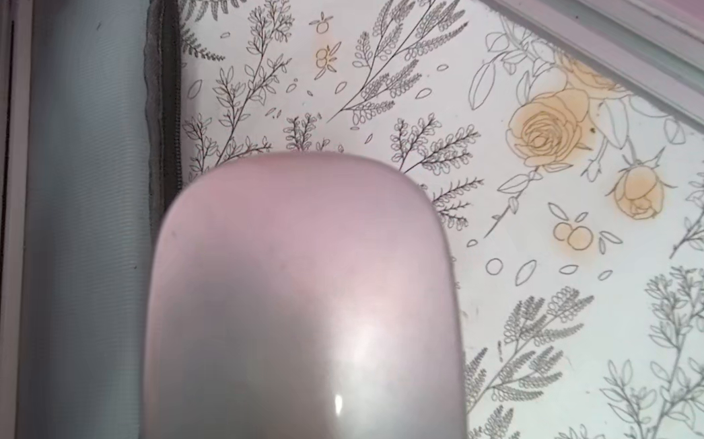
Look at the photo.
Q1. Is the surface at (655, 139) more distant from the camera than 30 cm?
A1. no

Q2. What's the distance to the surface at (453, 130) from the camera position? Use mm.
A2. 206 mm

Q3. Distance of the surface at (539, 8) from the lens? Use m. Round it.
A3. 0.21 m

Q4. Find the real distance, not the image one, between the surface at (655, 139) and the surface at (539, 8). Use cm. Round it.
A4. 7 cm

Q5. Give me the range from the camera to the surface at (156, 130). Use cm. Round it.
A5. 19 cm

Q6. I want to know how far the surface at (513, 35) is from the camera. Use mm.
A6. 210 mm

